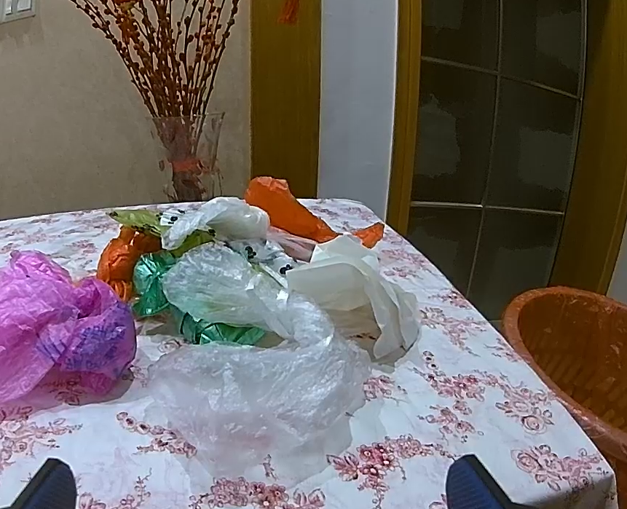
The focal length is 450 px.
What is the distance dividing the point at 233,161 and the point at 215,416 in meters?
0.874

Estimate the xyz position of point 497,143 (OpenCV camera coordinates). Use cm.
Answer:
(66.3, -42.3, 150.0)

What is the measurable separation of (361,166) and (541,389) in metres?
0.890

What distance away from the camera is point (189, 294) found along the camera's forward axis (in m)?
0.264

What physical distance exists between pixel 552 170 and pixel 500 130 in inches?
12.21

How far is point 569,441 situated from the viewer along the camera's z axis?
0.776 feet

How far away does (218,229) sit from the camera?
0.345 metres

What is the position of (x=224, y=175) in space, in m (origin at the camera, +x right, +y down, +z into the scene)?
(-0.206, -0.193, 1.046)

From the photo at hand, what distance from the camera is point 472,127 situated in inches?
57.44

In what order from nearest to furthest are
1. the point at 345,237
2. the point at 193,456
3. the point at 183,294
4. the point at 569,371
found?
1. the point at 193,456
2. the point at 183,294
3. the point at 345,237
4. the point at 569,371

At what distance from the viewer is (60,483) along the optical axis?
84 mm

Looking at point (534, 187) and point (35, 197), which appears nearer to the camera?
point (35, 197)

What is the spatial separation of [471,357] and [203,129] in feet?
1.843

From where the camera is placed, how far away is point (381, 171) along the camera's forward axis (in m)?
1.137

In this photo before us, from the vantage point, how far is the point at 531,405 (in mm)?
268

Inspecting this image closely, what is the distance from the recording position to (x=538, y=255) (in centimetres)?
172.4

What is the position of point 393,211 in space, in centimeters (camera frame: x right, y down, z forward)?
(21.1, -11.7, 117.3)

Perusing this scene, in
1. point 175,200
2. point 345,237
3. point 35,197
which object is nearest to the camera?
point 345,237

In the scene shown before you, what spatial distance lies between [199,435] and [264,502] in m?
0.059

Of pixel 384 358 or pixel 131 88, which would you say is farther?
pixel 131 88

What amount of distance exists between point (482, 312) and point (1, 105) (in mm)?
1799

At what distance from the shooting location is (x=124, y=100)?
0.929m

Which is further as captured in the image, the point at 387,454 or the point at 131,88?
the point at 131,88
